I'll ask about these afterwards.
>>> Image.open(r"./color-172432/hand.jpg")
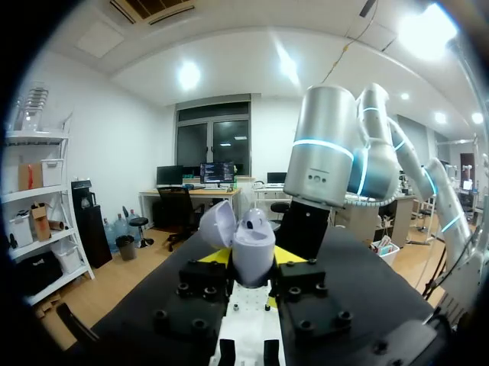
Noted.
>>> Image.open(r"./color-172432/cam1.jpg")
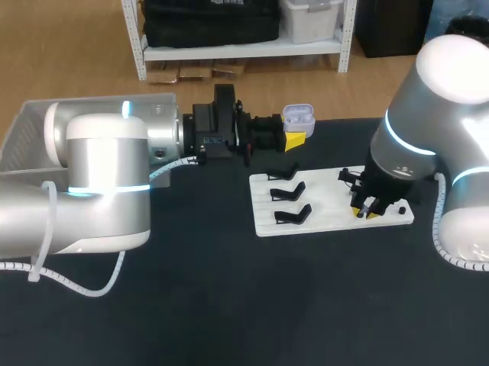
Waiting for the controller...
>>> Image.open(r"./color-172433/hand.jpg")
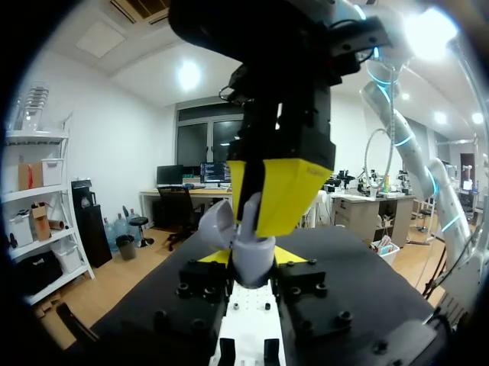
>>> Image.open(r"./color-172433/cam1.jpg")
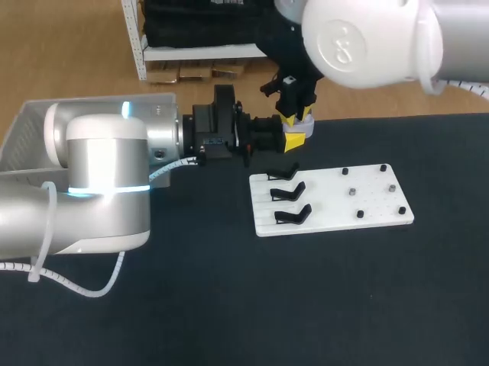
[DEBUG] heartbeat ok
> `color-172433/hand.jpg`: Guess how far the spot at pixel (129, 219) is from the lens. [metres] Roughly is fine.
1.8
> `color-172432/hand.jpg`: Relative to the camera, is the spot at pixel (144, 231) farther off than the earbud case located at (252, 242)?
Yep
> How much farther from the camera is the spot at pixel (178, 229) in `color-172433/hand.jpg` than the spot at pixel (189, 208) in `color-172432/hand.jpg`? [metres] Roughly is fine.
0.7
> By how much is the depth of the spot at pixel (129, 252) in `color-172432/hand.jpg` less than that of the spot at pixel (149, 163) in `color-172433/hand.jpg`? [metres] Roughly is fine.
1.2
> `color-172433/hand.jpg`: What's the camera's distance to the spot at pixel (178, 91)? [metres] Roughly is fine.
2.3
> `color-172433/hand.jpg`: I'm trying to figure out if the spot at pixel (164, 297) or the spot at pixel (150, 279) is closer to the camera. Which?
spot at pixel (164, 297)
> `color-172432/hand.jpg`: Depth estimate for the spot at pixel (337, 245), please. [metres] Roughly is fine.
0.5
